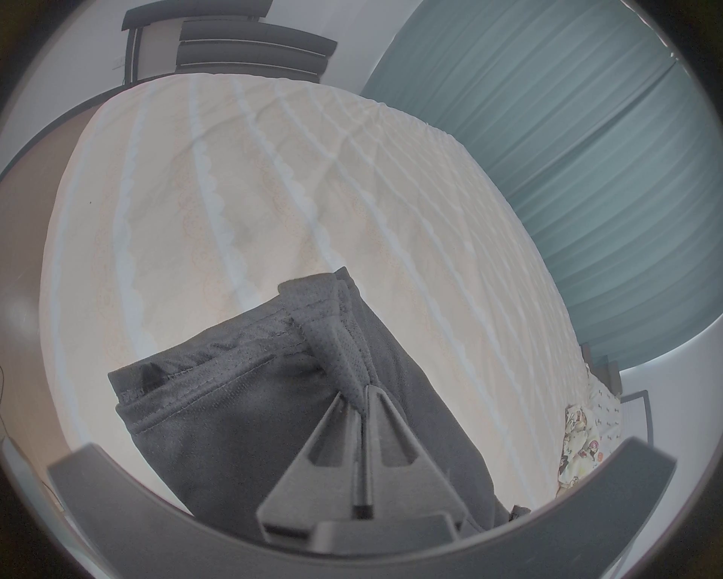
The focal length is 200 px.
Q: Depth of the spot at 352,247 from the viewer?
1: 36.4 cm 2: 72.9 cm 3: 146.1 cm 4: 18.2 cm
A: 4: 18.2 cm
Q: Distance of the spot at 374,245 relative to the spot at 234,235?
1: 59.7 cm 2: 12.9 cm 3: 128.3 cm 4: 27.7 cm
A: 2: 12.9 cm
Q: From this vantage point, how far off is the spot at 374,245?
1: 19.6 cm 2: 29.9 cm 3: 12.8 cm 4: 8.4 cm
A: 1: 19.6 cm
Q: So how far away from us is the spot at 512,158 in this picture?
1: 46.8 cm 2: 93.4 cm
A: 2: 93.4 cm
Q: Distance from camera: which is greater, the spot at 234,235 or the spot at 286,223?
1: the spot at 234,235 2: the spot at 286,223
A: 2: the spot at 286,223
